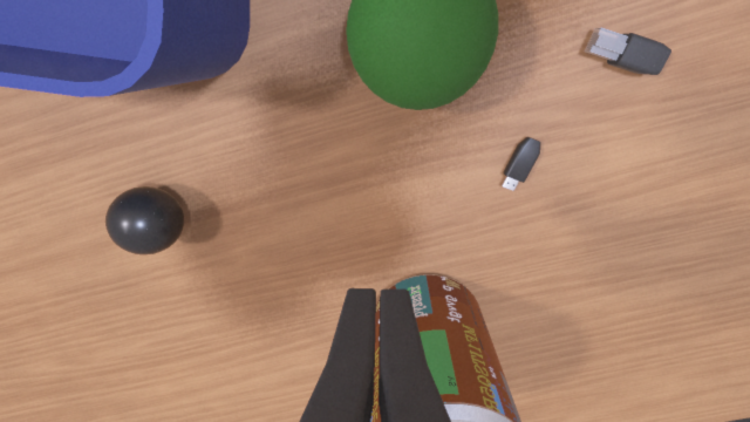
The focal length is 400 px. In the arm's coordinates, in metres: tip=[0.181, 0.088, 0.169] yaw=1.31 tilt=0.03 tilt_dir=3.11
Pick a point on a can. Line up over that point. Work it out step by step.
Can: at (455, 352)
Going straight down, the gripper lands at: (382, 152)
Offset right in the image ≈ 0.038 m
Offset up in the image ≈ -0.080 m
Image right, in the arm's axes = (cos(yaw), sin(yaw)) = (cos(1.31), sin(1.31)) = (0.258, 0.966)
Image up, in the arm's axes = (-sin(yaw), cos(yaw)) = (-0.966, 0.258)
Move = offset right × image right + offset up × image up = 0.038 × (0.258, 0.966) + (-0.080) × (-0.966, 0.258) = (0.087, 0.016) m
Goal = tip + move = (0.181, 0.088) + (0.087, 0.016) = (0.268, 0.104) m
Distance to move = √(0.087² + 0.016²) = 0.088 m
Already lined up (within 0.02 m)? 0.088 ≥ 0.02, so no
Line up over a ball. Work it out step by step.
Ball: at (421, 48)
Going straight down, the gripper lands at: (382, 152)
Offset right in the image ≈ 0.015 m
Offset up in the image ≈ 0.057 m
Image right, in the arm's axes = (cos(yaw), sin(yaw)) = (cos(1.31), sin(1.31)) = (0.258, 0.966)
Image up, in the arm's axes = (-sin(yaw), cos(yaw)) = (-0.966, 0.258)
Move = offset right × image right + offset up × image up = 0.015 × (0.258, 0.966) + 0.057 × (-0.966, 0.258) = (-0.051, 0.029) m
Goal = tip + move = (0.181, 0.088) + (-0.051, 0.029) = (0.130, 0.117) m
Distance to move = √((-0.051)² + 0.029²) = 0.059 m
Already lined up (within 0.02 m)? 0.059 ≥ 0.02, so no
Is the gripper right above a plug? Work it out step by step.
Plug: at (522, 162)
Going straight down, the gripper lands at: (382, 152)
Offset right in the image ≈ 0.080 m
Offset up in the image ≈ -0.002 m
Image right, in the arm's axes = (cos(yaw), sin(yaw)) = (cos(1.31), sin(1.31)) = (0.258, 0.966)
Image up, in the arm's axes = (-sin(yaw), cos(yaw)) = (-0.966, 0.258)
Move = offset right × image right + offset up × image up = 0.080 × (0.258, 0.966) + (-0.002) × (-0.966, 0.258) = (0.023, 0.077) m
Goal = tip + move = (0.181, 0.088) + (0.023, 0.077) = (0.204, 0.165) m
Distance to move = √(0.023² + 0.077²) = 0.080 m
Lined up (within 0.02 m)? 0.080 ≥ 0.02, so no
